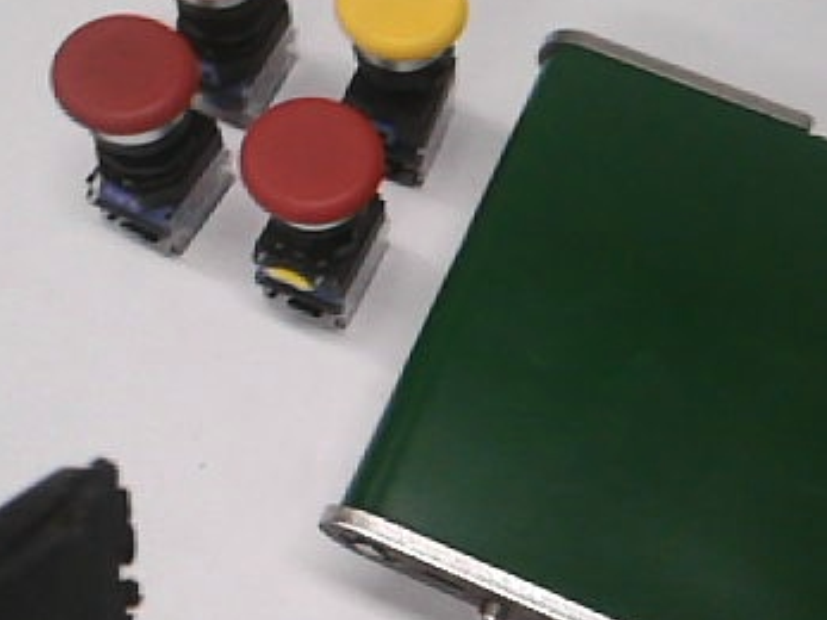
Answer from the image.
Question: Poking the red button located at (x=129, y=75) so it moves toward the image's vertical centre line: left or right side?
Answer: left

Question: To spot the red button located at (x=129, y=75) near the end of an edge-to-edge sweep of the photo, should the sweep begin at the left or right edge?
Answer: right

